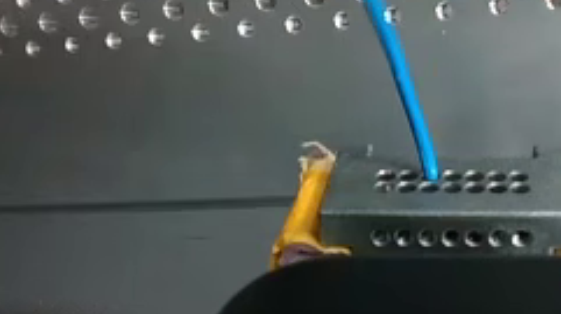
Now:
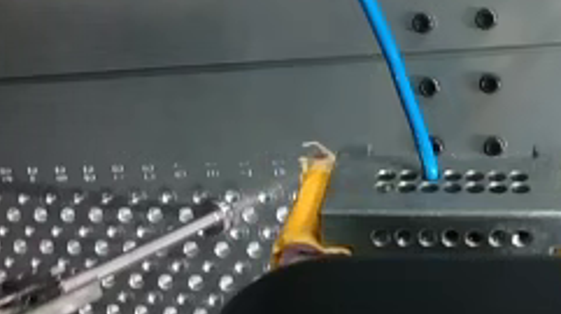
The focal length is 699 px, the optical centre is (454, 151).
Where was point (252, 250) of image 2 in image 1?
out of view
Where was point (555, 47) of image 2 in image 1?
out of view
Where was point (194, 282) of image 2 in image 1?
out of view
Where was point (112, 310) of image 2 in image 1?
out of view
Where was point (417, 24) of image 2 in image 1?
out of view
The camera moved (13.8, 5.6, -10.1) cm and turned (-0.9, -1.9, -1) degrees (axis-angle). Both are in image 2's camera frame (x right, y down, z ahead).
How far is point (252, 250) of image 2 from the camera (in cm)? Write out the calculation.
Match in image 1: out of view, so can't triangulate
Depth: about 38.4 cm
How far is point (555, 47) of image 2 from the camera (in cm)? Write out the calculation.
Match in image 1: out of view, so can't triangulate
Depth: about 32.2 cm
